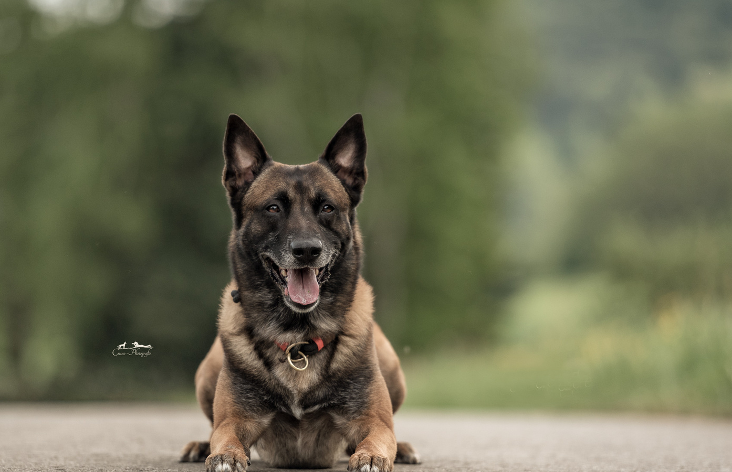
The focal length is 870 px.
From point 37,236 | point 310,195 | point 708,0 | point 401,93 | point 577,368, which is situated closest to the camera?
point 310,195

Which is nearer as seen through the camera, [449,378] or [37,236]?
[449,378]

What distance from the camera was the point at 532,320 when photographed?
36.8 m

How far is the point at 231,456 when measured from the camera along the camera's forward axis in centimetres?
449

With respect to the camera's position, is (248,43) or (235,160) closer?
(235,160)

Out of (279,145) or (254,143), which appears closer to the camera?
(254,143)

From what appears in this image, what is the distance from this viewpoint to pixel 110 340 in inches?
989

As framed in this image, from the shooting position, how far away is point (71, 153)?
880 inches

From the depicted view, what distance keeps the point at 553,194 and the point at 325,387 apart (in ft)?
223

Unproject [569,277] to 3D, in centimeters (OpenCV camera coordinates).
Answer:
(1361, 276, 5836)

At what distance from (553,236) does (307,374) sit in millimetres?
63103

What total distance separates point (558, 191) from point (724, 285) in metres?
52.7

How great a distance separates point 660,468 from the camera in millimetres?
5382

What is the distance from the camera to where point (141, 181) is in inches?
1020

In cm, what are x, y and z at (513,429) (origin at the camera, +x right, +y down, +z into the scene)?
(154, 202, 907)

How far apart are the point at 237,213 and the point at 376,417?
160cm

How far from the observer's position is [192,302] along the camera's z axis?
80.2 ft

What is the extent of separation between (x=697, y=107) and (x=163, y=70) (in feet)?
133

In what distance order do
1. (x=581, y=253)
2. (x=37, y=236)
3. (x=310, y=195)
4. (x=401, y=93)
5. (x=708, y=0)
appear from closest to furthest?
(x=310, y=195), (x=37, y=236), (x=401, y=93), (x=581, y=253), (x=708, y=0)

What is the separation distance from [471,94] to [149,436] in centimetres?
2158

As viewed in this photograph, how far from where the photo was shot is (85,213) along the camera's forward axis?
22.7 metres

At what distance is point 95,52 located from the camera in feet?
76.6

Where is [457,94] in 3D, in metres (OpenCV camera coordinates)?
(2.88, -4.45, 27.56)
